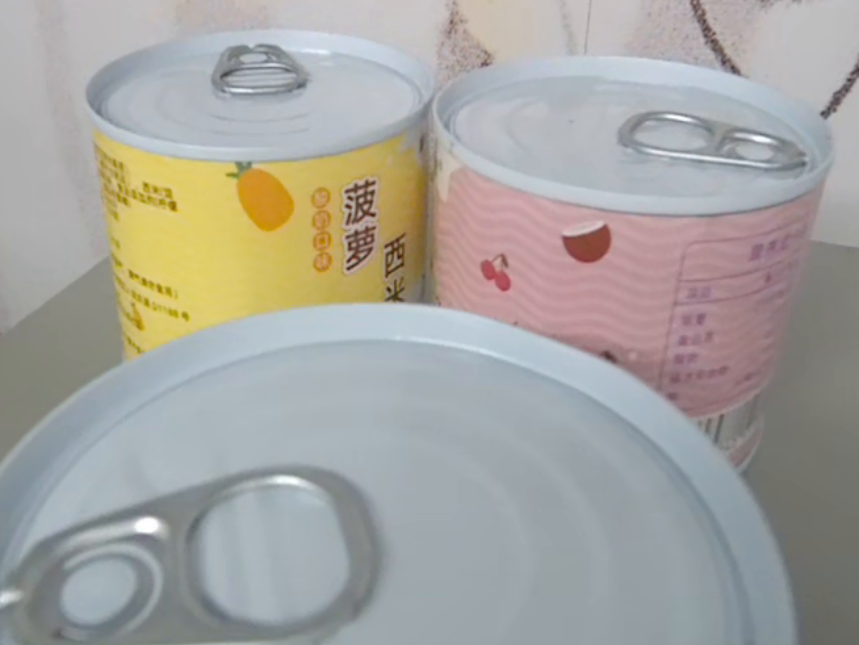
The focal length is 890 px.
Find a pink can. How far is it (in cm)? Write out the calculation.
Pixel: (624, 243)
Edges: (432, 183), (794, 287)
Size in the image = sqrt((794 - 432)**2 + (287 - 183)**2) = 377 px
Physical size ~ 6.6 cm
Depth = focal length * physical size / size in the image = 890 * 6.6 / 377 = 15.6 cm
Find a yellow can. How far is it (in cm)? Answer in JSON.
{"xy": [256, 187], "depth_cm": 16.6}
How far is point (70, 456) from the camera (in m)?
0.093
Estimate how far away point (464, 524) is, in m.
0.085
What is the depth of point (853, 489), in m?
0.178
